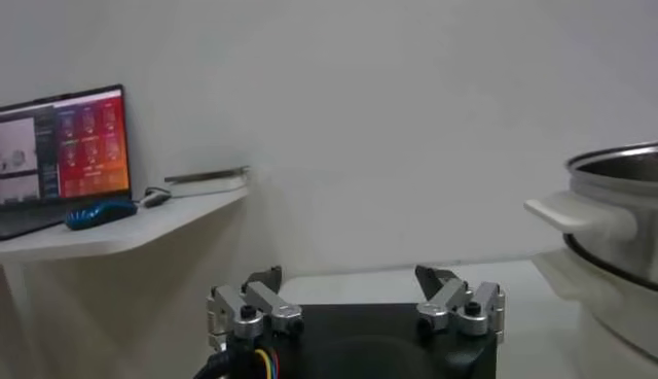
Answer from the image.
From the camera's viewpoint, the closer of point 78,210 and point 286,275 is point 78,210.
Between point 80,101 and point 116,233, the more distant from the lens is point 80,101.
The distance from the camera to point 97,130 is 73.7cm.
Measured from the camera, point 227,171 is 64.1cm away.
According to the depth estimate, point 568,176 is 60.6cm from the camera.
